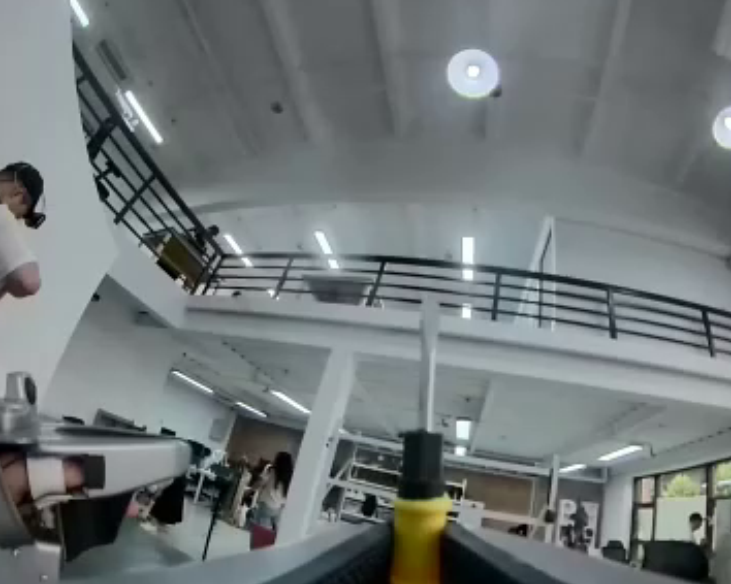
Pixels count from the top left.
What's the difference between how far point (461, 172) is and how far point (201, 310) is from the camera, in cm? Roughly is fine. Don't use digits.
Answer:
Sixty-one centimetres.
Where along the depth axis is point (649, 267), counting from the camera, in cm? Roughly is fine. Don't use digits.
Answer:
Three hundred sixteen centimetres.
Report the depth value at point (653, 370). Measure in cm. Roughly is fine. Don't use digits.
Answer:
Two hundred fourteen centimetres.
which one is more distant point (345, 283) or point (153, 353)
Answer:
Point (153, 353).
